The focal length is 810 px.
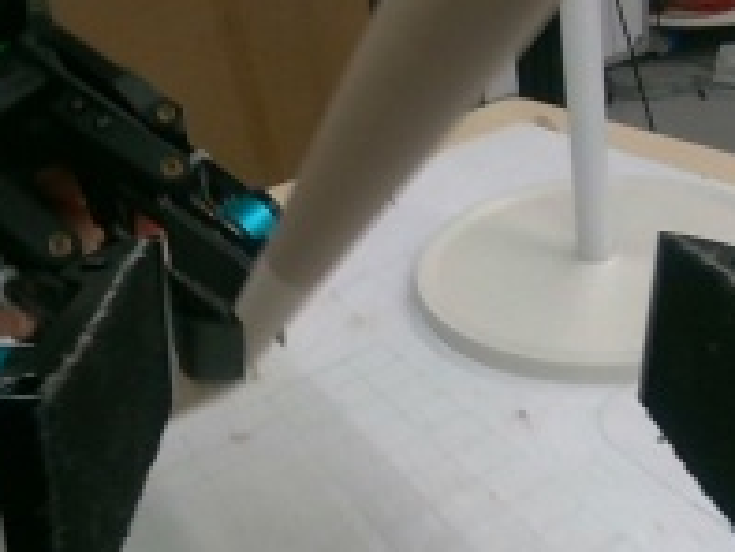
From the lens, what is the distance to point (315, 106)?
6.773 feet

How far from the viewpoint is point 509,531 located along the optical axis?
321 millimetres

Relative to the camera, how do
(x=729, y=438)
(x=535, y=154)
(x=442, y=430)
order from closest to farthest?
(x=729, y=438)
(x=442, y=430)
(x=535, y=154)

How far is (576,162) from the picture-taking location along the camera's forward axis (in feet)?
1.432

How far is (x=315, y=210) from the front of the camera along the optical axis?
4.95 inches

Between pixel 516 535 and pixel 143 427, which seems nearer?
pixel 143 427

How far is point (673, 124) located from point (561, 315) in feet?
7.228

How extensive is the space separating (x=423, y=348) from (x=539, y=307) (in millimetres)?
65

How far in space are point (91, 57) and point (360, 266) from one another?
32.2cm

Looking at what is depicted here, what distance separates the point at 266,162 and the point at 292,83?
20.7cm

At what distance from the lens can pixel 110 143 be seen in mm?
207

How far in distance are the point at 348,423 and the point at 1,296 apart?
0.237 m

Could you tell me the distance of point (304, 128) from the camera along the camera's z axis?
2069mm

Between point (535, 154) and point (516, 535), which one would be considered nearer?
point (516, 535)

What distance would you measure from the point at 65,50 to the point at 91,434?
0.176 m

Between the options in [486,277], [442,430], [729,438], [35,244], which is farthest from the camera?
[486,277]

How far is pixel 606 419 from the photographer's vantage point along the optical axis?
36.8cm

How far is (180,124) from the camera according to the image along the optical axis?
215 millimetres

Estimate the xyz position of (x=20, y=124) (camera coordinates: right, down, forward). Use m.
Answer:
(-0.093, -0.040, 0.211)

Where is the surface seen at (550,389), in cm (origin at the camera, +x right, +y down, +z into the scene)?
(8.6, 5.4, 39.3)

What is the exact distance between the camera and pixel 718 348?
0.089 metres

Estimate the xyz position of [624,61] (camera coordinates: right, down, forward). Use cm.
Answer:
(86.1, -72.2, 275.5)

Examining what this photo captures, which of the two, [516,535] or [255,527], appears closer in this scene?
[516,535]
